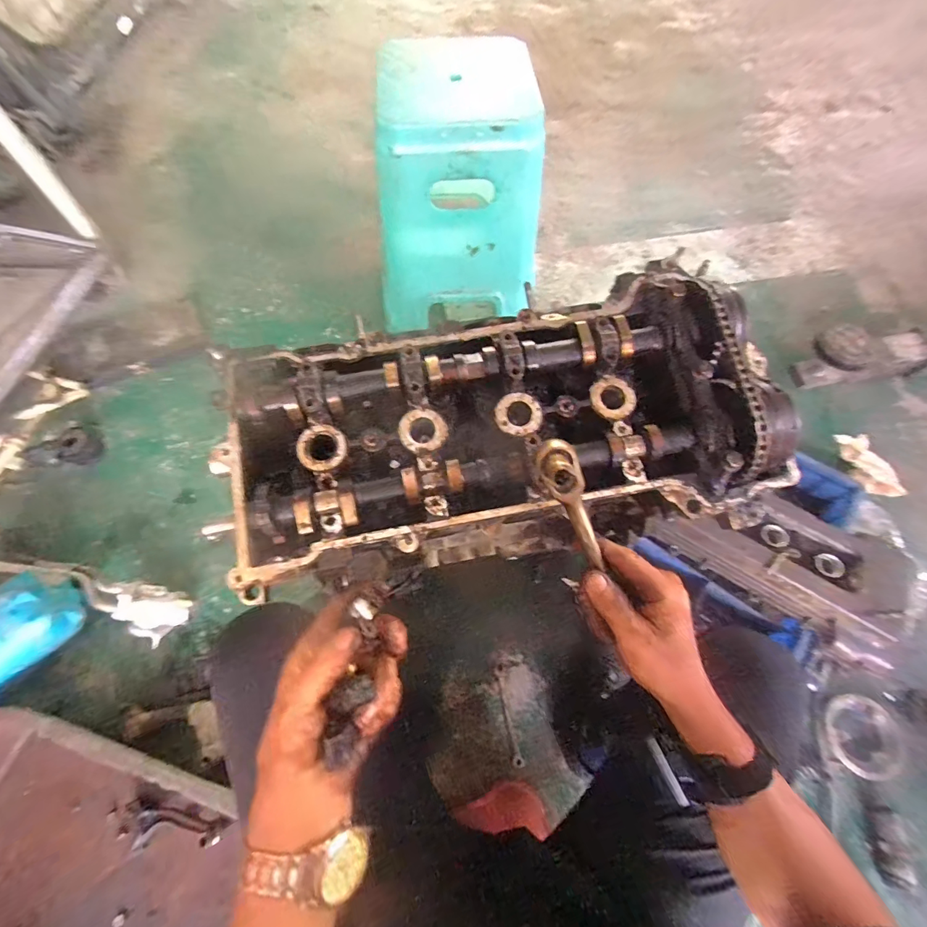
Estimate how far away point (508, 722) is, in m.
0.74
